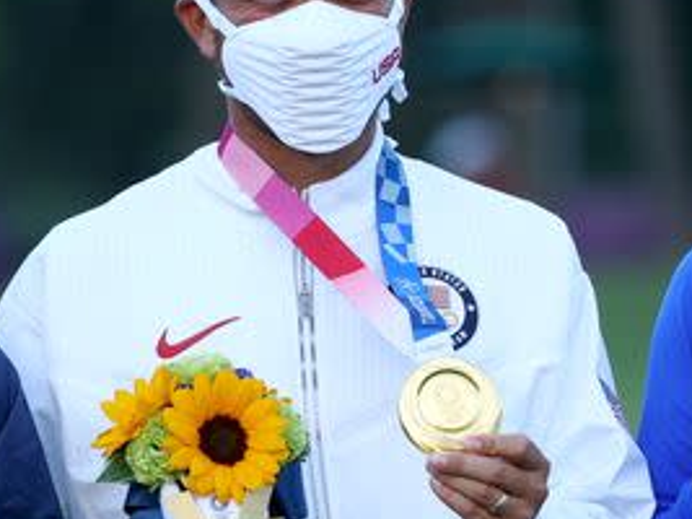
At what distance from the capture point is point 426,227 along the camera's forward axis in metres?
10.6

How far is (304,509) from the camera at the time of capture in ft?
32.8

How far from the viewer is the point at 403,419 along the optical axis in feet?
31.2

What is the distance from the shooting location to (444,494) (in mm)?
9453

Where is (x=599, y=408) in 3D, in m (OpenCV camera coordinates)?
(0.41, 0.24, 10.38)

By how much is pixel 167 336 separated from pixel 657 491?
0.95m

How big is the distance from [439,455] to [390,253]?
1.00 meters

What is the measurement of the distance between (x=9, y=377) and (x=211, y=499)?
1.29ft

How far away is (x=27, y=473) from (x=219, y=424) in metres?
0.31

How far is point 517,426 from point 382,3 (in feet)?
2.59

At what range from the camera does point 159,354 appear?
1036 cm

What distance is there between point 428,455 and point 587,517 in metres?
0.54

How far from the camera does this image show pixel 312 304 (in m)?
10.5

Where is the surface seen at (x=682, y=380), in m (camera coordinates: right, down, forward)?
(0.57, 0.20, 10.80)

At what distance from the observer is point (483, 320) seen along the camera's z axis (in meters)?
10.4

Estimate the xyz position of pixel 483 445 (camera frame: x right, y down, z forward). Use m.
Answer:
(0.20, 0.27, 9.40)

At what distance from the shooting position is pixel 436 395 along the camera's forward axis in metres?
9.59

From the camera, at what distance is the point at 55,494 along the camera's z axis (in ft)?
32.6
